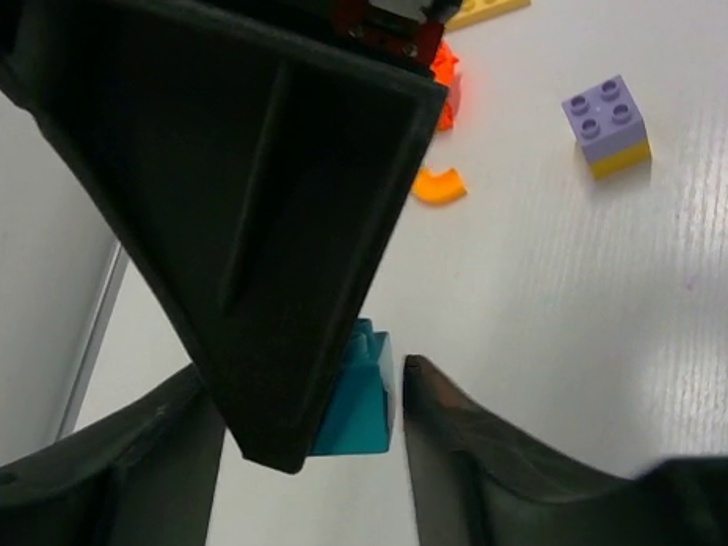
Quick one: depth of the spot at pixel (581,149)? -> About 326 mm
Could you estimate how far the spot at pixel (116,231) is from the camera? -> About 104 mm
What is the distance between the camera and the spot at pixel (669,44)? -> About 357 mm
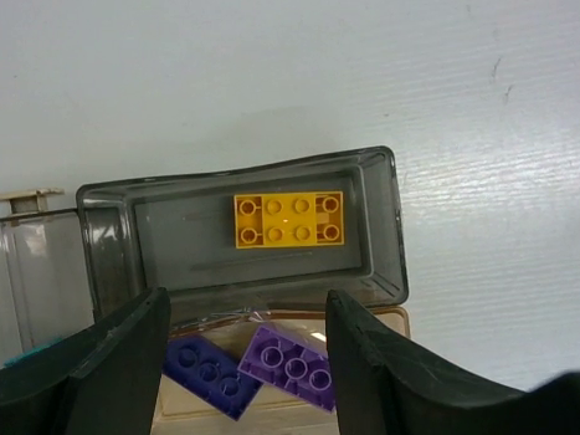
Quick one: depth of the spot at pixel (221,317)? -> About 269 mm
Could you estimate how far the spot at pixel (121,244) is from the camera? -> About 294 mm
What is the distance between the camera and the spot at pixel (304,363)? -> About 284 mm
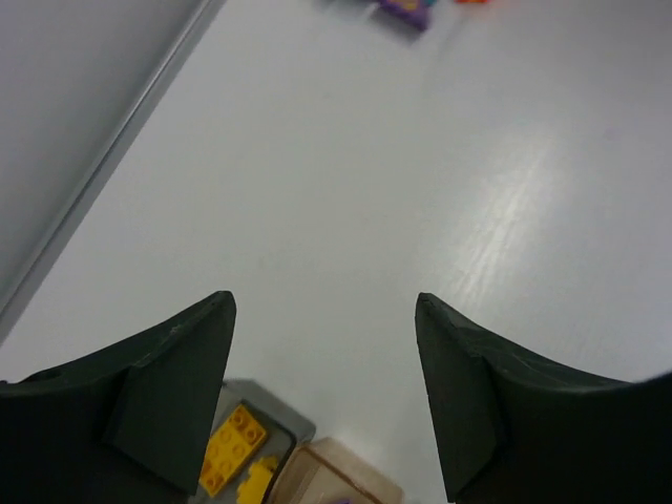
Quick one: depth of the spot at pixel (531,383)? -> About 66 mm
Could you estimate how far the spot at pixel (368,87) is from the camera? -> About 399 mm
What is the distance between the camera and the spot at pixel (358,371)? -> About 334 mm
